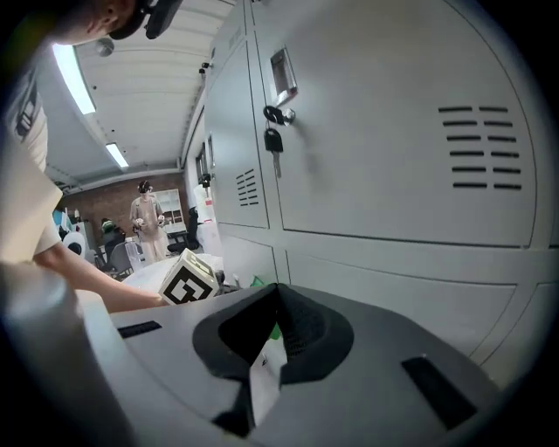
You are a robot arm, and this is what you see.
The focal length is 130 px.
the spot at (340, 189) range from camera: 4.5 in.
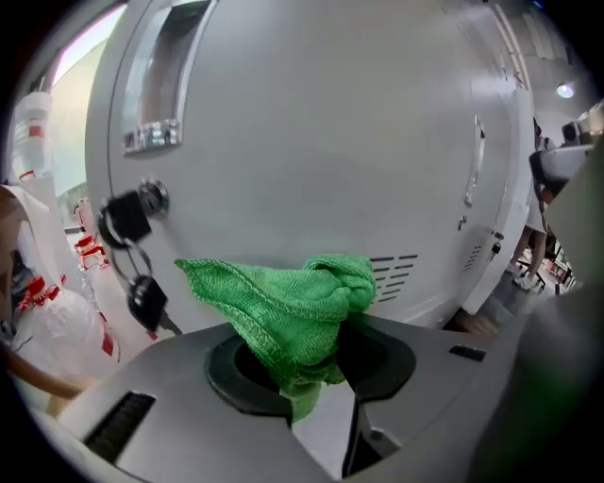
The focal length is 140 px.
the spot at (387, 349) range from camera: 1.9 in.
